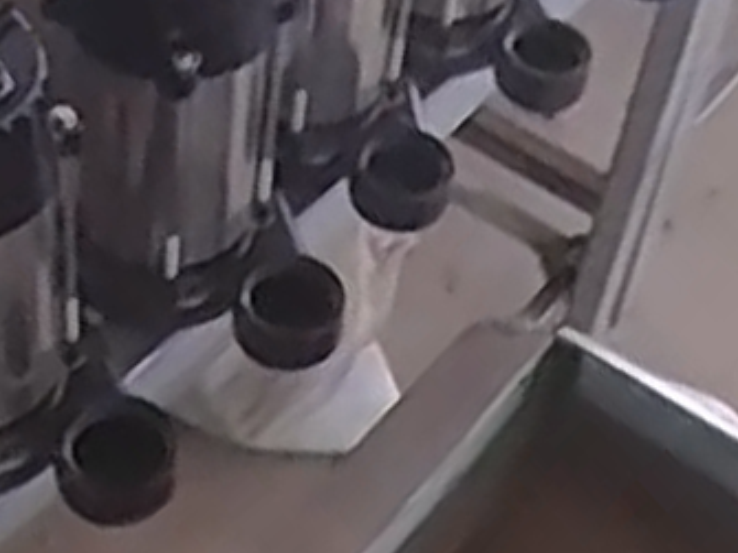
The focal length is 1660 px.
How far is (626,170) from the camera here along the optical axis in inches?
61.49

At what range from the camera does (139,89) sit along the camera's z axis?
0.766 meters

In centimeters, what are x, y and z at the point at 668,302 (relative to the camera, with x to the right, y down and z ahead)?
(34.3, 3.0, 190.2)

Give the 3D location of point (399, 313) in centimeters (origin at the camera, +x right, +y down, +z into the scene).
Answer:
(3.3, 3.9, 176.1)

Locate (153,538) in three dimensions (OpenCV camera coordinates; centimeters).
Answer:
(-22.1, 26.8, 172.0)

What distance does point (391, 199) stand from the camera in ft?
3.090

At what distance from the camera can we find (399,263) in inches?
68.48

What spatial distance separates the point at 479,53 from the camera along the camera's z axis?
1.006 m

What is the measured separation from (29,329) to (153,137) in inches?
4.26

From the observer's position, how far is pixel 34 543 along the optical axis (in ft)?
5.476

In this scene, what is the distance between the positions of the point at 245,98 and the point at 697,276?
1.232 m

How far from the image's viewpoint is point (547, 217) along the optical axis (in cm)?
176.5

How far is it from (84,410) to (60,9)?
18.9 cm

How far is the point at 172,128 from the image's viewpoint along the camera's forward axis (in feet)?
2.499

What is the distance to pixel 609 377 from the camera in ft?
2.970

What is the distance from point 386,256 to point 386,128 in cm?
79.7
